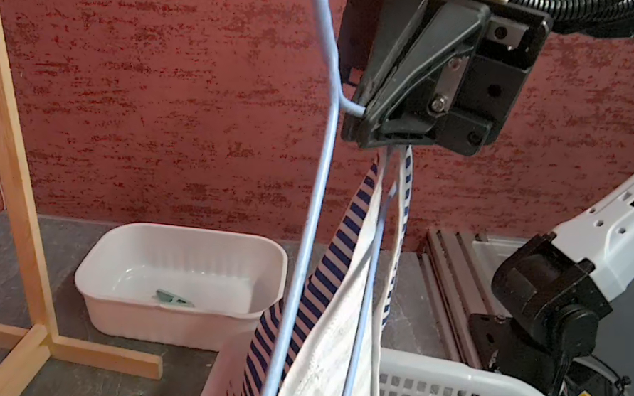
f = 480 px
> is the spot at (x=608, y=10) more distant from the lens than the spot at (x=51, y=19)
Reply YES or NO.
NO
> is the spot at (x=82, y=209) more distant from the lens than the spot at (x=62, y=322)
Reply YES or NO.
YES
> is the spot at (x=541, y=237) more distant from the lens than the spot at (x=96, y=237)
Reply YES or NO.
NO
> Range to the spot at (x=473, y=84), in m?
Around 0.278 meters.
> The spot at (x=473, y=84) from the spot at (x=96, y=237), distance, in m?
I get 0.619 meters.
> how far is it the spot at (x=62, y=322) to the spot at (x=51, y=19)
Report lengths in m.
About 0.439 meters.
